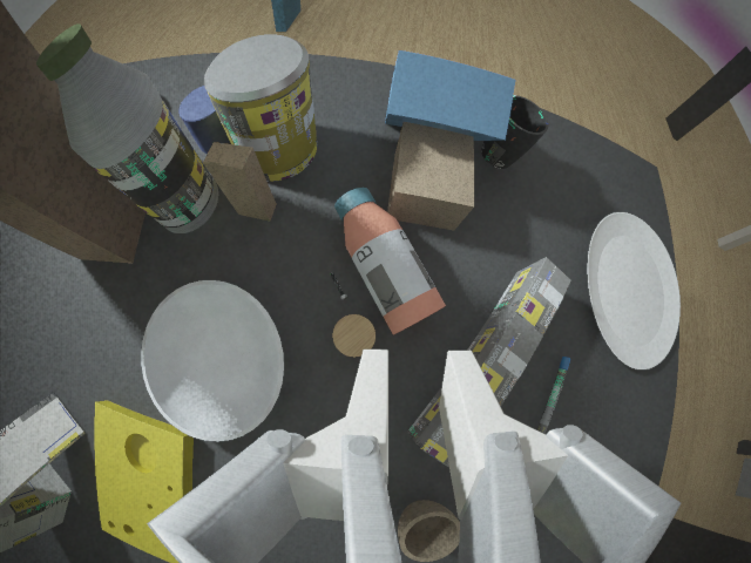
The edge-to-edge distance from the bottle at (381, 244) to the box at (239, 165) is 5.3 cm.
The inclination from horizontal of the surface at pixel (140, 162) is 90 degrees.
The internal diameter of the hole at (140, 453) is 3.5 cm.
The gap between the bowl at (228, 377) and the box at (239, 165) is 6.3 cm.
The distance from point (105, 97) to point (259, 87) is 9.4 cm.
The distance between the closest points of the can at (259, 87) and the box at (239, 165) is 1.8 cm.
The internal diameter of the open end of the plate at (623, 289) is 17.4 cm.
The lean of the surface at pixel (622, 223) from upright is 66 degrees.
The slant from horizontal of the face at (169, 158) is 90 degrees.
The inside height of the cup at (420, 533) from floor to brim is 3.1 cm.
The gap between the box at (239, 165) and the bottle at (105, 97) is 2.5 cm.
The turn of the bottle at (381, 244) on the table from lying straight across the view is 62 degrees.
